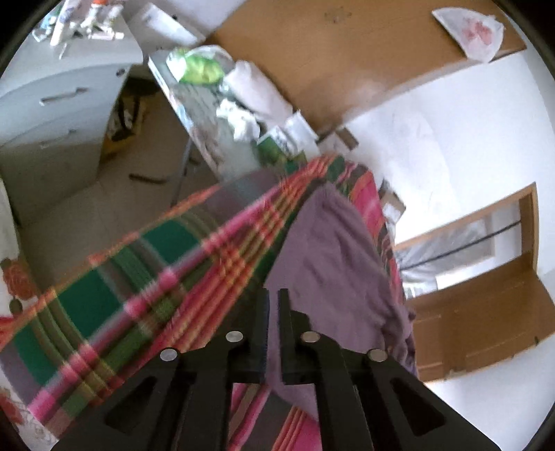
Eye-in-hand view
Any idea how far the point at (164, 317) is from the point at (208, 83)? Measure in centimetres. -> 54 centimeters
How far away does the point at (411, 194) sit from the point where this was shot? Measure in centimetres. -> 126 centimeters
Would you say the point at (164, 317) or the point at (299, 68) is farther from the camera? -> The point at (299, 68)
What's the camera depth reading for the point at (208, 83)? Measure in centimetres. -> 42 centimeters
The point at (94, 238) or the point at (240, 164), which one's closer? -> The point at (240, 164)
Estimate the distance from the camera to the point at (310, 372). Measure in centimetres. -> 7 centimeters
